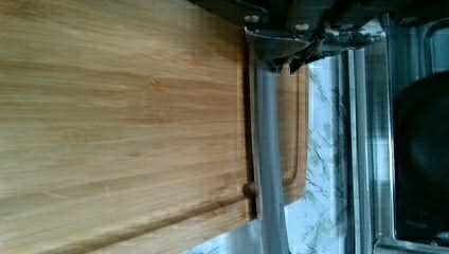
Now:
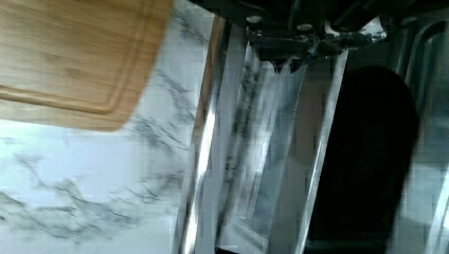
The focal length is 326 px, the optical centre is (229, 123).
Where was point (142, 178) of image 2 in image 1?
[301, 236]
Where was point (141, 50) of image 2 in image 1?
[300, 102]
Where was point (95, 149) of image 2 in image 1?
hidden
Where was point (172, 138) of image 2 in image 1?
[310, 184]
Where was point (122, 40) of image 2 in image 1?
[289, 96]
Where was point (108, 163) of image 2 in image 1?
hidden
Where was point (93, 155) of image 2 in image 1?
hidden
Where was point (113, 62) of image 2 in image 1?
[288, 123]
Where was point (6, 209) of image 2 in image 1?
out of view
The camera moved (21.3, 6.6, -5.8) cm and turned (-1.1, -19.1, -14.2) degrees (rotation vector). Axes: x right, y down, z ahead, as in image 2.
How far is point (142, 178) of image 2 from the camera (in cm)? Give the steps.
Same point in image 1: (301, 236)
Lens distortion: small
With the camera's turn undone = (301, 236) rotated by (1.1, 19.1, 14.2) degrees = (391, 273)
Parallax in x = 391 - 142 = 249 px
Pixels from centre = 391 - 229 = 162 px
Depth = (focal length · move right - pixels from centre · move ahead) / parallax = (326 · 21.3 - 162 · (-5.8)) / 249 = (6943.8 - (-939.6)) / 249 = 7883.4 / 249 = 31.7 cm
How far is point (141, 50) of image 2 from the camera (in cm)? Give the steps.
Same point in image 1: (300, 102)
Lens distortion: small
With the camera's turn undone = (300, 102) rotated by (1.1, 19.1, 14.2) degrees = (431, 128)
Parallax in x = 431 - 141 = 290 px
Pixels from centre = 431 - 229 = 202 px
Depth = (focal length · move right - pixels from centre · move ahead) / parallax = (326 · 21.3 - 202 · (-5.8)) / 290 = (6943.8 - (-1171.6)) / 290 = 8115.4 / 290 = 28.0 cm
